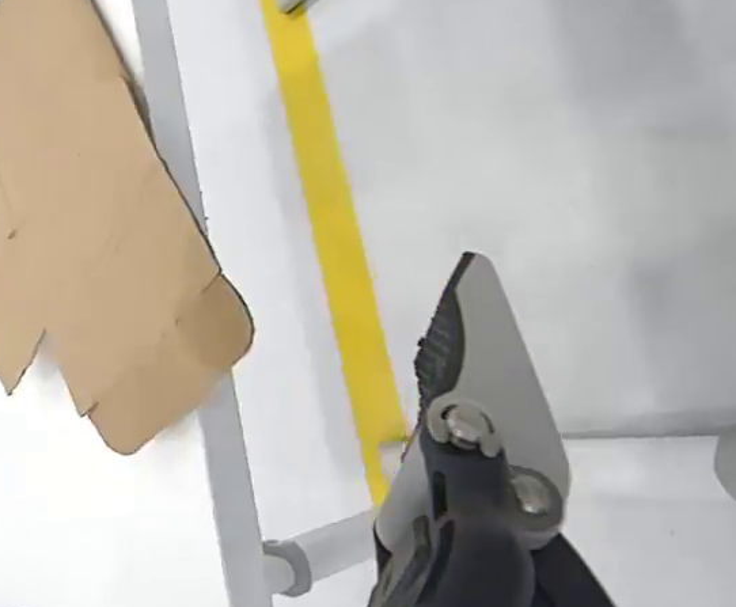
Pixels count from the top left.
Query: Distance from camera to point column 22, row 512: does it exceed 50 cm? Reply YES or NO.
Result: NO.
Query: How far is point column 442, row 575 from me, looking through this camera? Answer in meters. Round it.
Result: The camera is 0.08 m from point column 442, row 575.
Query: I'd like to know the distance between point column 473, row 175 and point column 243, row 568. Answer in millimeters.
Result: 778 mm or so.
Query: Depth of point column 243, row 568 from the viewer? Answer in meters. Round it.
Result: It's roughly 0.19 m from the lens.
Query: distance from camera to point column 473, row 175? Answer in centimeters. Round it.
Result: That's 91 cm.
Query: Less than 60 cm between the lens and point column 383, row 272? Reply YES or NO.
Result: NO.
